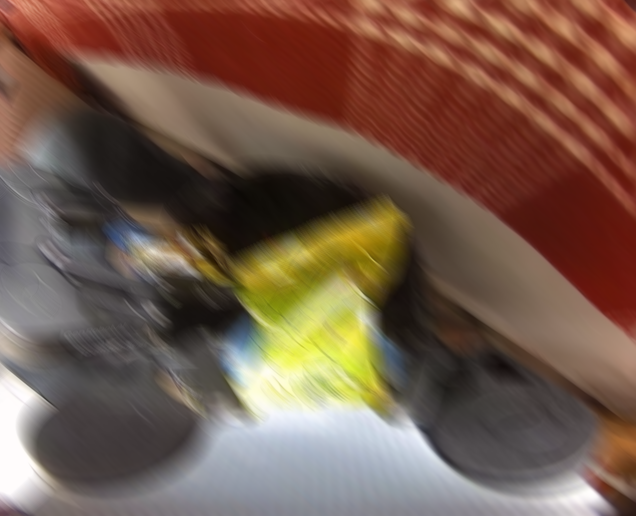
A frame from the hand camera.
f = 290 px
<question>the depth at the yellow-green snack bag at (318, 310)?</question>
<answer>13 centimetres.</answer>
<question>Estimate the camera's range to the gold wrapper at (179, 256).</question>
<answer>19 centimetres.</answer>
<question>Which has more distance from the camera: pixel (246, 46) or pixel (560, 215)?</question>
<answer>Pixel (246, 46).</answer>
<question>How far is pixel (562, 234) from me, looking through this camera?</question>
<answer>10 centimetres.</answer>
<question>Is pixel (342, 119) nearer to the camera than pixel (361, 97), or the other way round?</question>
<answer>Pixel (361, 97).</answer>
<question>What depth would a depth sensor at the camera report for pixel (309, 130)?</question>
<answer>29 centimetres.</answer>
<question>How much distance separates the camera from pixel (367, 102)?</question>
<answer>12 centimetres.</answer>
